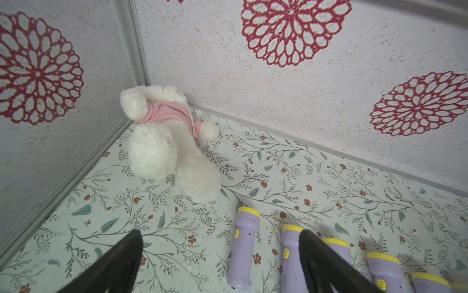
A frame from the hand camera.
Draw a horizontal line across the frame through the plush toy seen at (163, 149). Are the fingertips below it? yes
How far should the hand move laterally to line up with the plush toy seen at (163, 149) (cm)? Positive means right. -8.2
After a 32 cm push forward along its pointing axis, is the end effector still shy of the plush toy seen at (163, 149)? no
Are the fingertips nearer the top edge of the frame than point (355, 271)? yes
